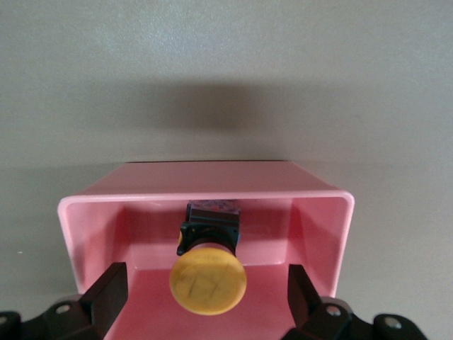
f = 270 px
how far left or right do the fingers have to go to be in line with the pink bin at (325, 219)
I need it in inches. Right 2.7 inches.
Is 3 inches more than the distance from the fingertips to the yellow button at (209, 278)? Yes.
